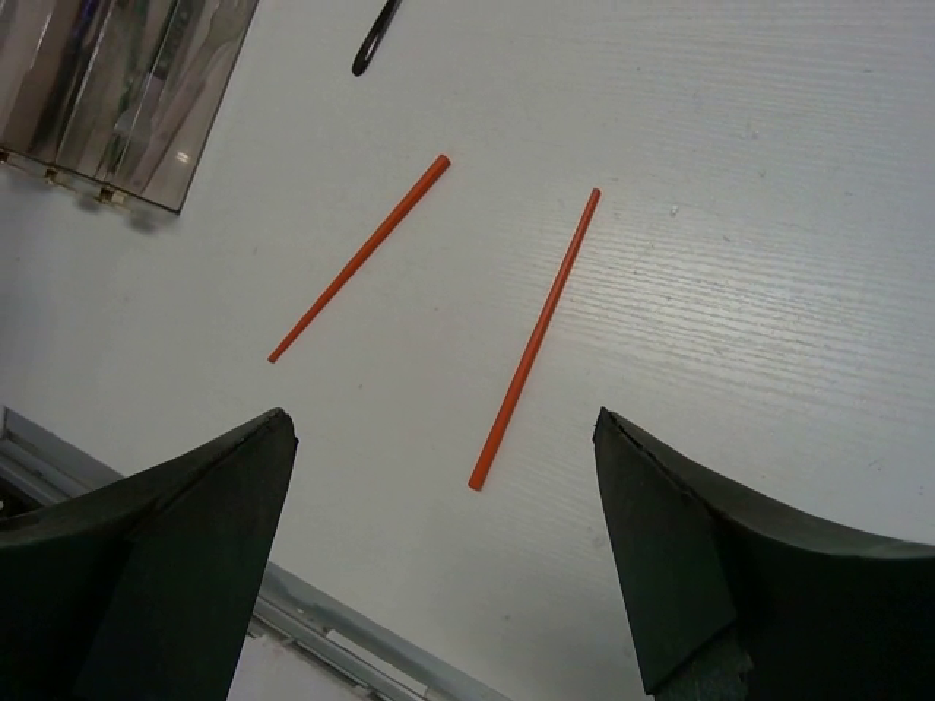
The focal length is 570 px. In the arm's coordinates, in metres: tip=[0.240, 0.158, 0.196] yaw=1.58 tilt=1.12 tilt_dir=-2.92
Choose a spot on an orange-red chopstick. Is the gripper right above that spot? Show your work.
Orange-red chopstick: at (440, 167)
Spot straight below the gripper: (589, 447)
Error right in the picture ~ -0.087 m
Error up in the picture ~ 0.182 m
Picture right, in the arm's axes = (cos(yaw), sin(yaw)) = (cos(1.58), sin(1.58)) = (-0.009, 1.000)
Picture up, in the arm's axes = (-sin(yaw), cos(yaw)) = (-1.000, -0.009)
Move = error right * picture right + error up * picture up = -0.087 * (-0.009, 1.000) + 0.182 * (-1.000, -0.009) = (-0.181, -0.089) m
Goal = tip + move = (0.240, 0.158) + (-0.181, -0.089) = (0.059, 0.069) m
Distance to move = sqrt((-0.181)**2 + (-0.089)**2) = 0.202 m
Lined up (within 0.02 m)? 0.202 >= 0.02, so no
